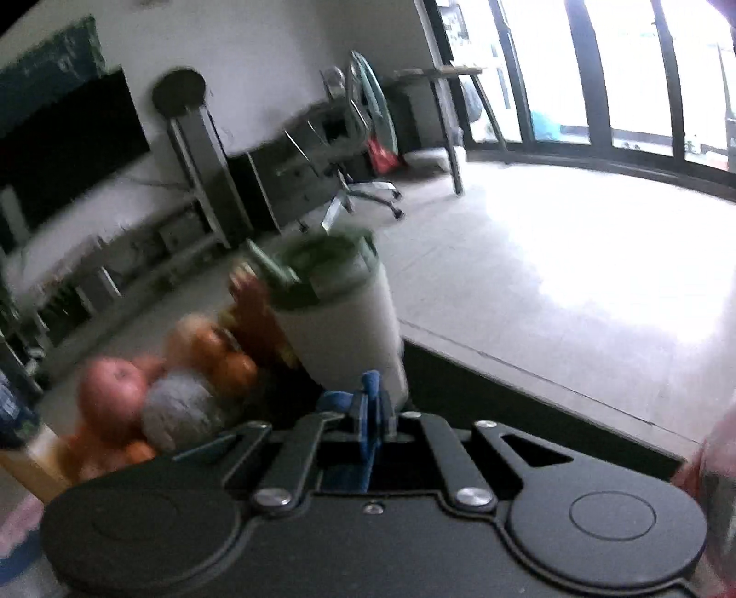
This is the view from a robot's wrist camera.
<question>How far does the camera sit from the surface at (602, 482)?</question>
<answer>approximately 5.3cm</answer>
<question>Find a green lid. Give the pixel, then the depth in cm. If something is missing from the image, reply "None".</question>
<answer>(305, 293), 22.9cm</answer>
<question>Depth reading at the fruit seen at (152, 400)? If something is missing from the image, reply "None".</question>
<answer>approximately 26.3cm</answer>
